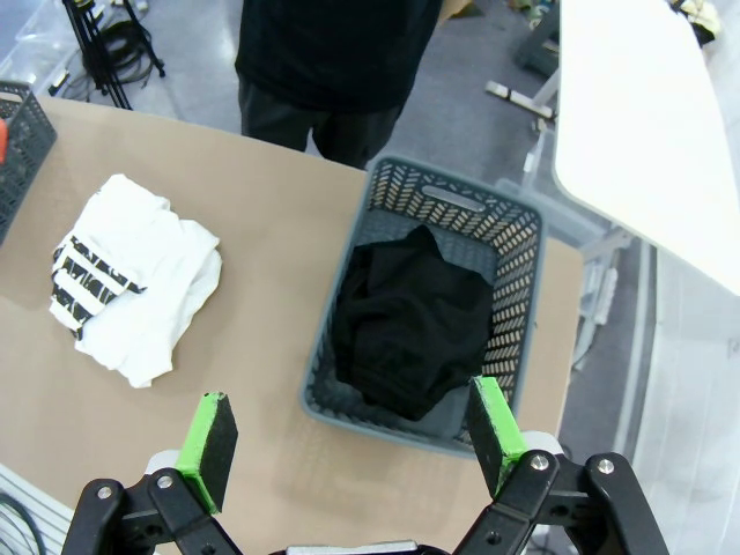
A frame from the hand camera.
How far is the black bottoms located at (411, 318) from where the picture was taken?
It's about 15.9 inches away.
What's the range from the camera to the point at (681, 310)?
It's roughly 55.7 inches from the lens.
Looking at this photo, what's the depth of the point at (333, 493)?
Estimated at 18.9 inches.
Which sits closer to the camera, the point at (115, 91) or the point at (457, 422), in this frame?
the point at (457, 422)
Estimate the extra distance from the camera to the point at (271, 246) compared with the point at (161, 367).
My estimate is 3.7 inches.
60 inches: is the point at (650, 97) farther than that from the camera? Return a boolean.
false
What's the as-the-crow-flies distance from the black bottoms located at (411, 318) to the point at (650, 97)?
~35.2 inches
